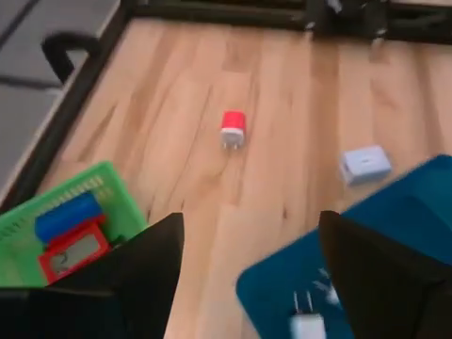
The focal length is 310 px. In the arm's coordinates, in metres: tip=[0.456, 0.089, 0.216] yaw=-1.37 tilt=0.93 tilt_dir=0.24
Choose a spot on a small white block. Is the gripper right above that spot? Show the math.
Small white block: pixel (364, 165)
Spot straight below the gripper: (254, 306)
Offset right in the picture ~ 0.135 m
Offset up in the picture ~ 0.154 m
Picture right, in the arm's axes = (cos(yaw), sin(yaw)) = (cos(-1.37), sin(-1.37)) = (0.199, -0.980)
Picture up, in the arm's axes = (-sin(yaw), cos(yaw)) = (0.980, 0.199)
Move = offset right * picture right + offset up * picture up = 0.135 * (0.199, -0.980) + 0.154 * (0.980, 0.199) = (0.178, -0.102) m
Goal = tip + move = (0.456, 0.089) + (0.178, -0.102) = (0.634, -0.013) m
Length of the move = sqrt(0.178**2 + (-0.102)**2) = 0.205 m
Lined up (within 0.02 m)? 0.205 >= 0.02, so no
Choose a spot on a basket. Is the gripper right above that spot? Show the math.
Basket: pixel (3, 250)
Spot straight below the gripper: (254, 306)
Offset right in the picture ~ -0.258 m
Offset up in the picture ~ 0.061 m
Picture right, in the arm's axes = (cos(yaw), sin(yaw)) = (cos(-1.37), sin(-1.37)) = (0.199, -0.980)
Picture up, in the arm's axes = (-sin(yaw), cos(yaw)) = (0.980, 0.199)
Move = offset right * picture right + offset up * picture up = -0.258 * (0.199, -0.980) + 0.061 * (0.980, 0.199) = (0.008, 0.265) m
Goal = tip + move = (0.456, 0.089) + (0.008, 0.265) = (0.464, 0.354) m
Length of the move = sqrt(0.008**2 + 0.265**2) = 0.265 m
Lined up (within 0.02 m)? 0.265 >= 0.02, so no
